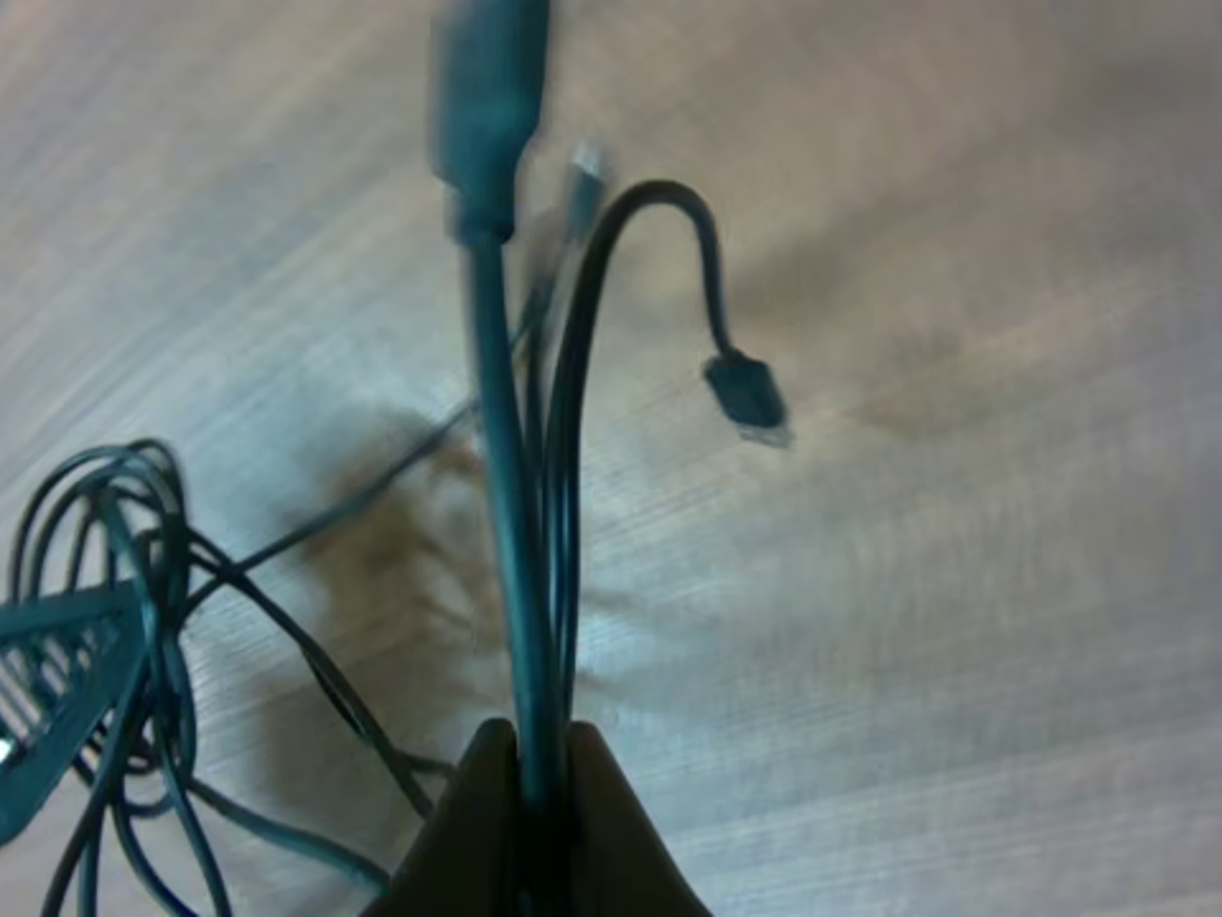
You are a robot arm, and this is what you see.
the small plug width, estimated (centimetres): 1.7
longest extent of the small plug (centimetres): 2.9
